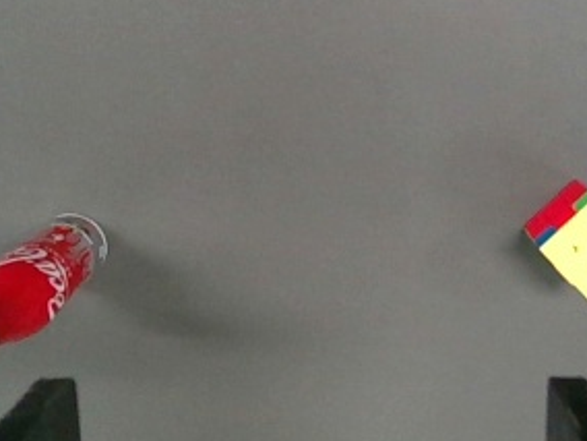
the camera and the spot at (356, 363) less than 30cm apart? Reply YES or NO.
NO
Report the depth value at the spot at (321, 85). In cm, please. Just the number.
58.9
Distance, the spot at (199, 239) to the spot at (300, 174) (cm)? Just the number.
9.3
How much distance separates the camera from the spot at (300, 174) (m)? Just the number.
0.608
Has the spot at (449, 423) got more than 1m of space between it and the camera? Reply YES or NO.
NO
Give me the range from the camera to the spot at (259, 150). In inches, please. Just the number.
23.8
